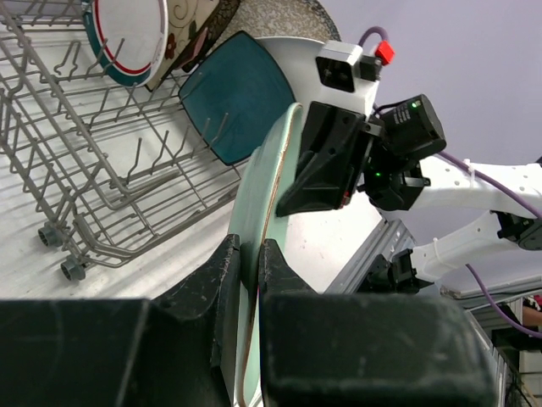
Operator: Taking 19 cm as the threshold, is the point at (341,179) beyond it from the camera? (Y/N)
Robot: Y
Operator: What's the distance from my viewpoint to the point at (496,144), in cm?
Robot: 78.9 cm
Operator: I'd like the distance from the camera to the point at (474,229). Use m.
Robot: 0.577 m
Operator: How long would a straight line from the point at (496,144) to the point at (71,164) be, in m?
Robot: 0.899 m
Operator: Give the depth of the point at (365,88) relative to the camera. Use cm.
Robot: 32.2 cm
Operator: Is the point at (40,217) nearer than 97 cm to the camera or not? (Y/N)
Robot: Y
